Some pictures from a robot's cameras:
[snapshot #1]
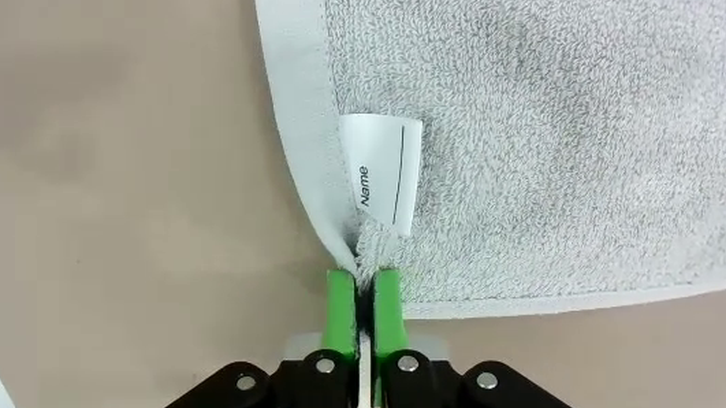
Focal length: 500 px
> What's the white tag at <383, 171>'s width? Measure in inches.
0.8 inches
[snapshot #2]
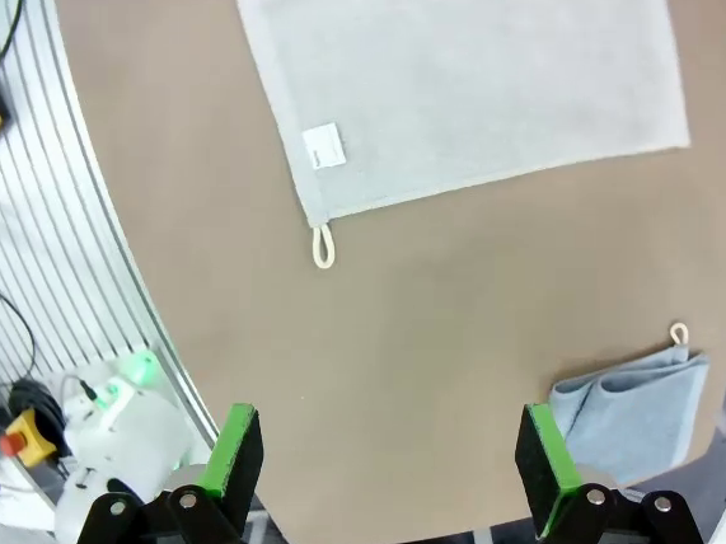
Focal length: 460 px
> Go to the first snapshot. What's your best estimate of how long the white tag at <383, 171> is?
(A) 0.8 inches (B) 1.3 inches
B
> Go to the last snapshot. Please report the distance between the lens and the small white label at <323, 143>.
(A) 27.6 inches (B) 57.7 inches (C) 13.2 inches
C
